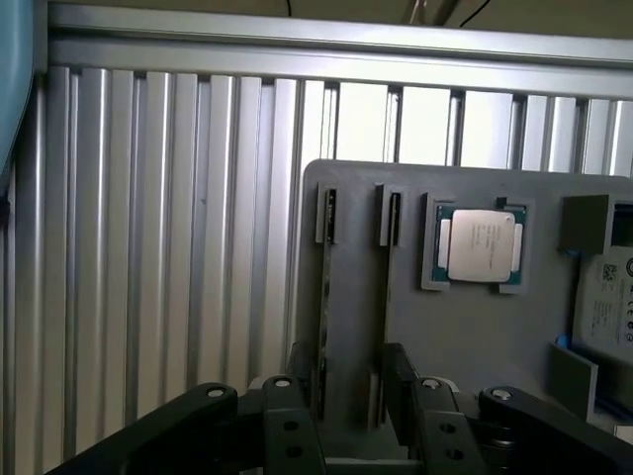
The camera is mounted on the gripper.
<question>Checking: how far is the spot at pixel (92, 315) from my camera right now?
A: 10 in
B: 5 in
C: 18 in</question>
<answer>A</answer>
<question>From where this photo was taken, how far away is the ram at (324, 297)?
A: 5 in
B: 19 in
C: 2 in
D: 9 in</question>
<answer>D</answer>
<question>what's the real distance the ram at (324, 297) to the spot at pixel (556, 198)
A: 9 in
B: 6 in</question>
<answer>B</answer>
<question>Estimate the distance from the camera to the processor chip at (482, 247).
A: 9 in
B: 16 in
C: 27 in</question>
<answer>A</answer>
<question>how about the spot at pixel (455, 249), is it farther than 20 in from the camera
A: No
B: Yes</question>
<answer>A</answer>
